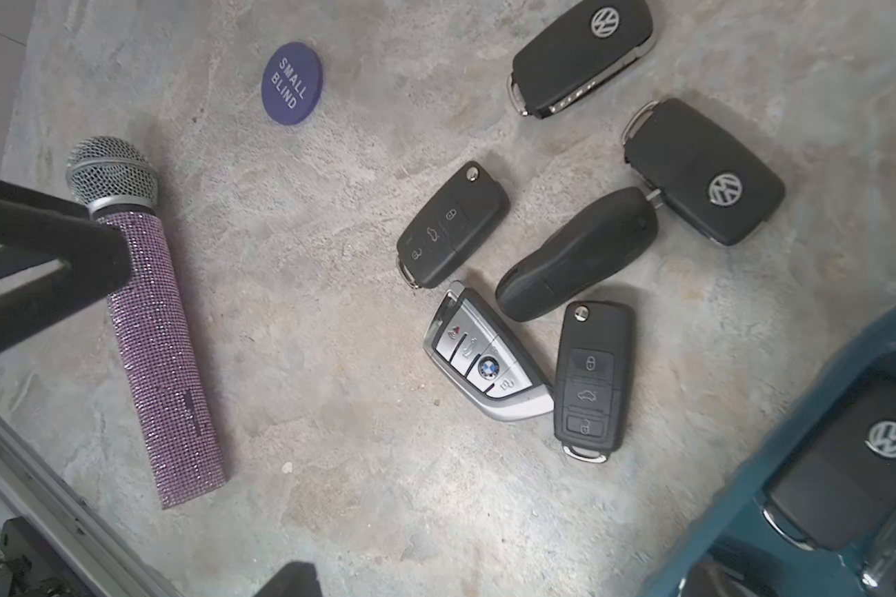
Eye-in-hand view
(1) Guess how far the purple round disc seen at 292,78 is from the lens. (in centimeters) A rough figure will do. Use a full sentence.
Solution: The purple round disc seen at 292,78 sits 31cm from the camera.
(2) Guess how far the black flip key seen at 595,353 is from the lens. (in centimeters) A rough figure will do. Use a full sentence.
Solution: The black flip key seen at 595,353 sits 21cm from the camera.
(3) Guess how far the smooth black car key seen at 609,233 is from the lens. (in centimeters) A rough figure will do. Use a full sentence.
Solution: The smooth black car key seen at 609,233 sits 21cm from the camera.
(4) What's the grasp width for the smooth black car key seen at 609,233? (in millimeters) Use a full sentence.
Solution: The estimated width of the smooth black car key seen at 609,233 is 30mm.
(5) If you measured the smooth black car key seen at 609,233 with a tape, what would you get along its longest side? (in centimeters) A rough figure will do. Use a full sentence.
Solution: Tip to tip, the smooth black car key seen at 609,233 measures about 8cm.
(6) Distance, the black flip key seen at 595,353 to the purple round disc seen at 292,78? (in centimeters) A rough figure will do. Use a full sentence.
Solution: Measured in 3D, the distance from the black flip key seen at 595,353 to the purple round disc seen at 292,78 is 26cm.
